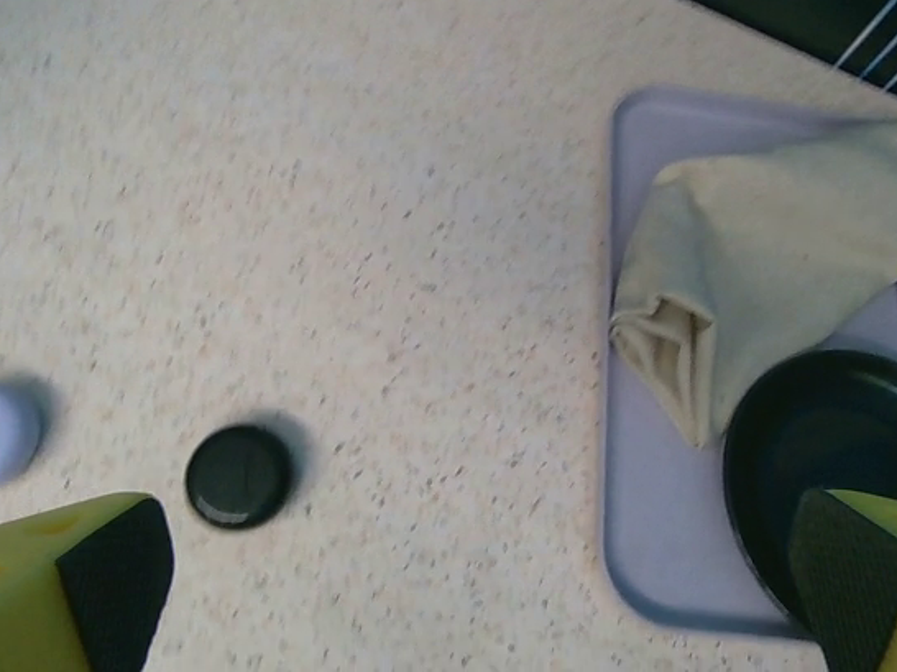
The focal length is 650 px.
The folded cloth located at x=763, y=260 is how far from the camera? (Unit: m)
0.352 m
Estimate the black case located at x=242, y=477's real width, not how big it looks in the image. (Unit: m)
0.047 m
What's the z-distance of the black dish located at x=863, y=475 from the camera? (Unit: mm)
322 mm
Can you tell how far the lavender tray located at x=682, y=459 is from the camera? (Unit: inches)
12.9 in
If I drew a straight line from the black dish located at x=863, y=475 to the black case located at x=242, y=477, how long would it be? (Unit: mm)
304 mm
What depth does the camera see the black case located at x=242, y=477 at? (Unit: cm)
29.2 cm
